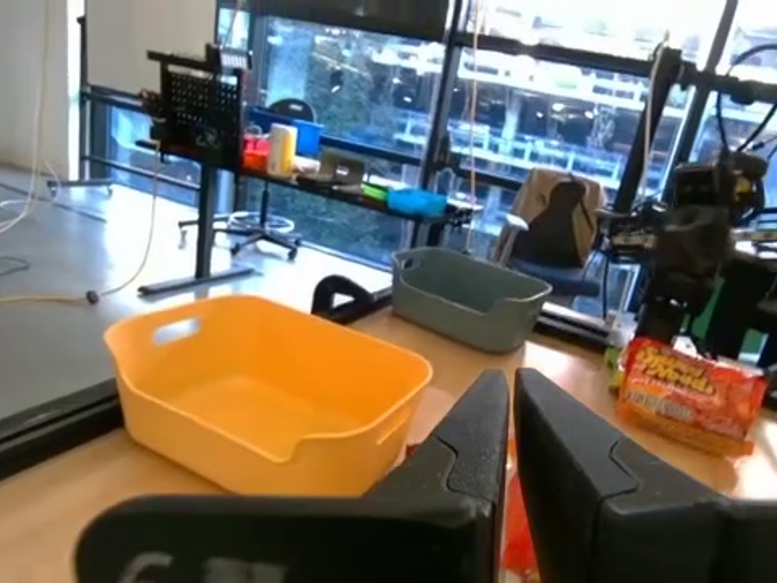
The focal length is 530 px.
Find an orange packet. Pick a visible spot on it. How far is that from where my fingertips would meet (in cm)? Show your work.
Where the fingertips would meet: pixel (506, 388), depth ≈ 11.0 cm
Orange packet: pixel (688, 397), depth ≈ 53.8 cm
Ahead = object depth − fingertip depth = 53.8 − 11.0 = 42.8 cm
Right of the fingertips ≈ 22.8 cm
Down from the fingertips ≈ 8.5 cm
Straight-line distance = √(ahead² + right² + down²) = √(42.8² + 22.8² + 8.5²) = 49.2 cm
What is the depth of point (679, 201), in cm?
59.1
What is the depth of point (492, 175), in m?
3.492
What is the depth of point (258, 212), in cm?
390.8
